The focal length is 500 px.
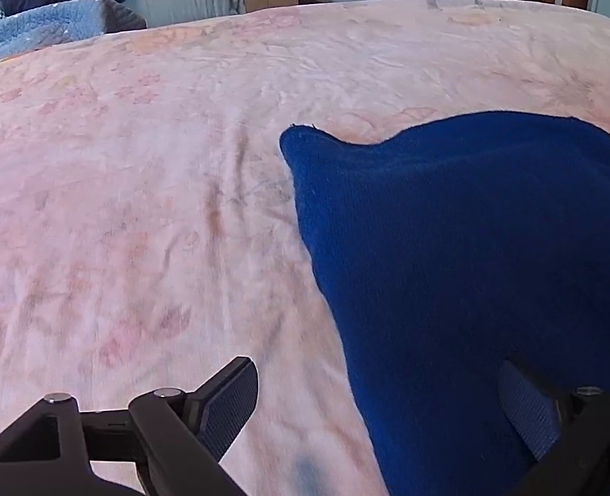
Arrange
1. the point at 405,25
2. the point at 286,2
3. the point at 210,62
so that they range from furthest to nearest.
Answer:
the point at 286,2 > the point at 405,25 > the point at 210,62

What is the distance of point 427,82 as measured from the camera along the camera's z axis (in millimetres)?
419

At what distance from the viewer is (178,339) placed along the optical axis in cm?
22.7

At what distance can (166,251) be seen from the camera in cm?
27.3

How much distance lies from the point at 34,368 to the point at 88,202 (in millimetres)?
131

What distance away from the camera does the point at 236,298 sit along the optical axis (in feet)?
0.797

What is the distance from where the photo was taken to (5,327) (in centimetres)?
23.4

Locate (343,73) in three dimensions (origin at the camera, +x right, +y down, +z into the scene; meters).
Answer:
(0.032, -0.160, 0.440)

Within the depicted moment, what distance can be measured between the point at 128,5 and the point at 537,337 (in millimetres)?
1819

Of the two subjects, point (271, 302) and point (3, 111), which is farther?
point (3, 111)

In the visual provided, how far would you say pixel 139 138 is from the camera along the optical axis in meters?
0.374

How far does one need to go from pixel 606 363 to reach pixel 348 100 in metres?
0.312

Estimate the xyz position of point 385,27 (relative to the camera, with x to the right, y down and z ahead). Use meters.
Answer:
(0.087, -0.255, 0.536)

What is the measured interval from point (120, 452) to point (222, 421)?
0.028 m

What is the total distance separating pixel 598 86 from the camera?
0.409m

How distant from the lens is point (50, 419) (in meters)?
0.088

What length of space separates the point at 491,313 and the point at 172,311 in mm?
152

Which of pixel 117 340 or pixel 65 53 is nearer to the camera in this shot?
pixel 117 340

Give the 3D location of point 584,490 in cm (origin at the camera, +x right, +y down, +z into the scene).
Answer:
(4.0, 3.7, 6.0)

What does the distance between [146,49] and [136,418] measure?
544 mm

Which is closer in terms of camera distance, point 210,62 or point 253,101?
point 253,101

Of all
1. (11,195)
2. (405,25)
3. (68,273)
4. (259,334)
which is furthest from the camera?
(405,25)

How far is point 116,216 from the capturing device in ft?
0.982
